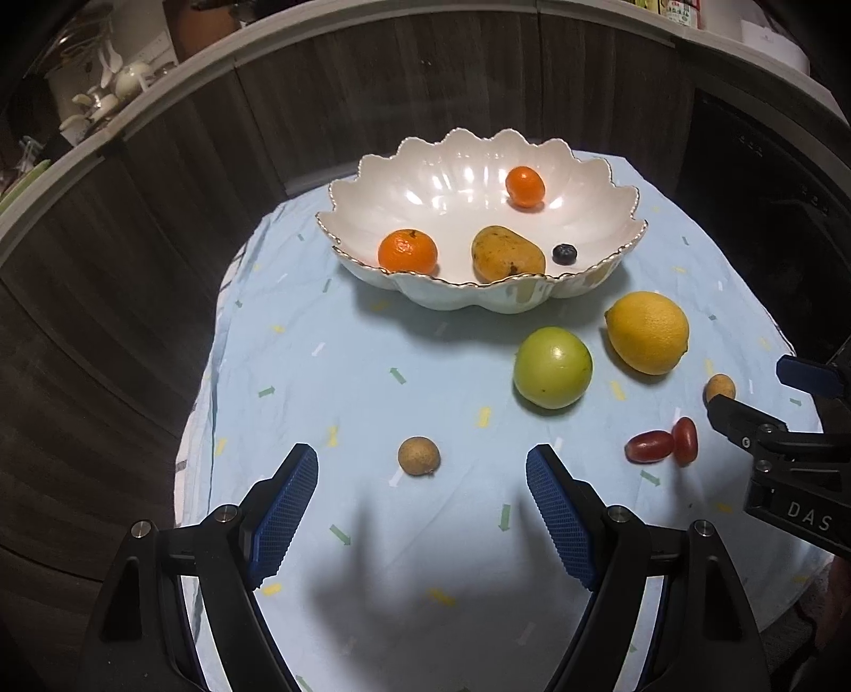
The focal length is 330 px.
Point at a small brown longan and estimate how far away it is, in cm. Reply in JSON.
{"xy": [418, 452], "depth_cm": 17.6}
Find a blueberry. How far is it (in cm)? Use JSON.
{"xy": [562, 253], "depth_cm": 25.1}
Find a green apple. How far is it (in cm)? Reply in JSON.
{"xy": [553, 366], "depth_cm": 16.9}
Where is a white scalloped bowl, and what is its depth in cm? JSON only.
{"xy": [444, 190], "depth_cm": 33.7}
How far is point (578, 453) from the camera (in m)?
0.176
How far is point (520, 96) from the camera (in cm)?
48.2
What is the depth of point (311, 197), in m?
0.408
